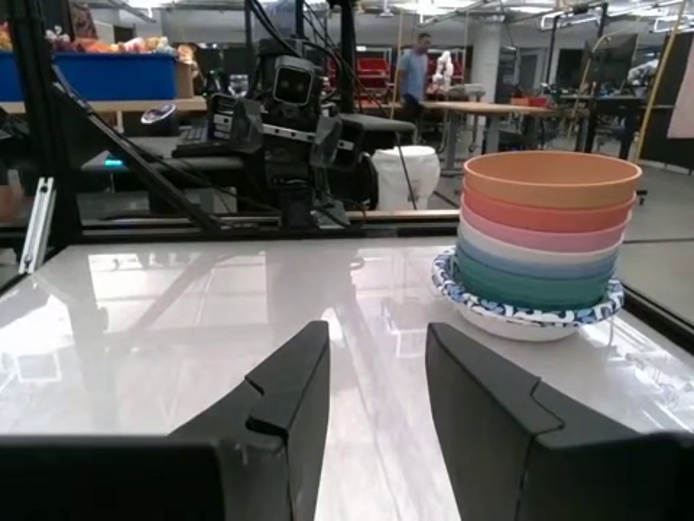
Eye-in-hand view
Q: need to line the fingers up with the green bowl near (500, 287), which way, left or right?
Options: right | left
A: right
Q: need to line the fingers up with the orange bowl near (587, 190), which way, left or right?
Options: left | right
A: right
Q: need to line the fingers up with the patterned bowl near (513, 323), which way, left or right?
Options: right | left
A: right
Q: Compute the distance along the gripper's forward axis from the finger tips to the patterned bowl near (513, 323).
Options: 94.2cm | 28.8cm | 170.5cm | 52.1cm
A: 28.8cm
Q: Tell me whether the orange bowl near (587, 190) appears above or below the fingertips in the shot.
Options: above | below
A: above
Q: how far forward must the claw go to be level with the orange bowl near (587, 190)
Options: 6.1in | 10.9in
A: 10.9in
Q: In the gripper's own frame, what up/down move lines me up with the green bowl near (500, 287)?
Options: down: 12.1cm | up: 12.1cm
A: down: 12.1cm
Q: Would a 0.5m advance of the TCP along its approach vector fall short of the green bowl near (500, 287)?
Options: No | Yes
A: No
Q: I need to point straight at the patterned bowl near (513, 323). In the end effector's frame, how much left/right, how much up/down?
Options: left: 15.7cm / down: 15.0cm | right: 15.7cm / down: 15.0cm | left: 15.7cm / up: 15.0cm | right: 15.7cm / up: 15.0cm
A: right: 15.7cm / down: 15.0cm
